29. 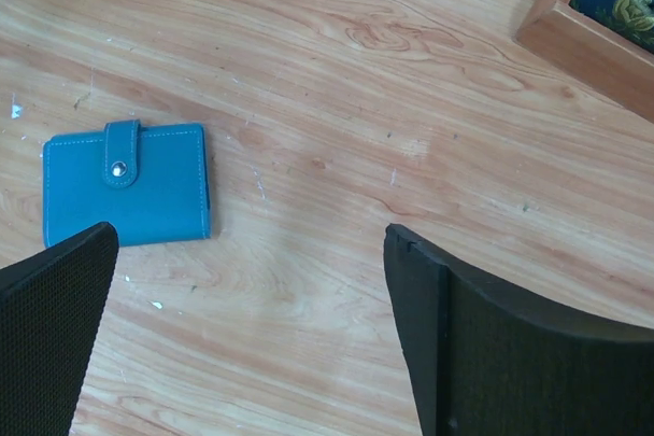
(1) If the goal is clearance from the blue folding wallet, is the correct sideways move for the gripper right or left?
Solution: right
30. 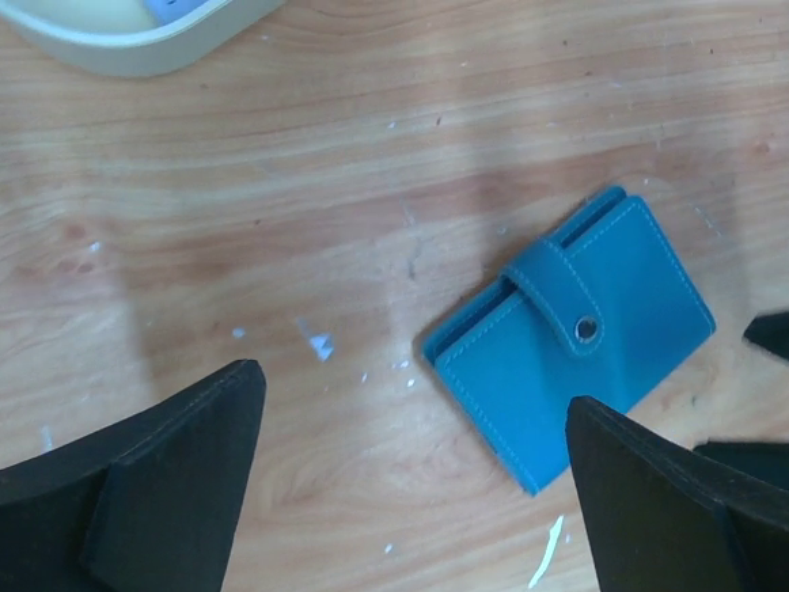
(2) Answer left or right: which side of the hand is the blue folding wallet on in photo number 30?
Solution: right
